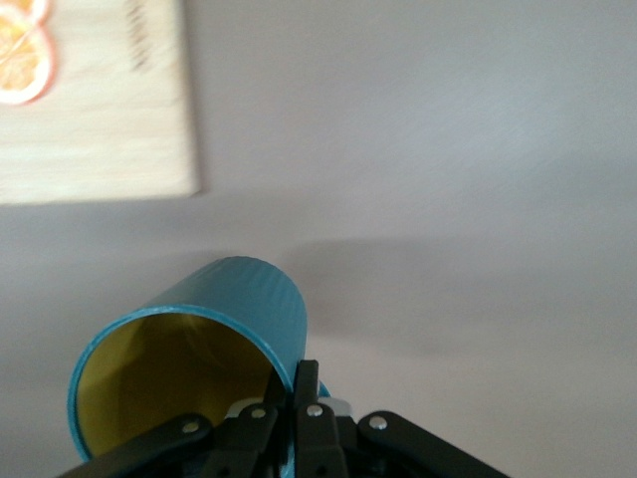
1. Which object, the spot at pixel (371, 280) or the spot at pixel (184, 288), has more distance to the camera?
The spot at pixel (371, 280)
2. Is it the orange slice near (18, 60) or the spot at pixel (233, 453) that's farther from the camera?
The orange slice near (18, 60)
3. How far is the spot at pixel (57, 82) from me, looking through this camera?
Approx. 25.0 centimetres
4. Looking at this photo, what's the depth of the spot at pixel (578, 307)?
Approx. 29.1 centimetres
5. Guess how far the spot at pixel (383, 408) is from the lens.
Approx. 30.8 centimetres
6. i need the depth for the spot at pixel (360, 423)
Approx. 11.1 centimetres
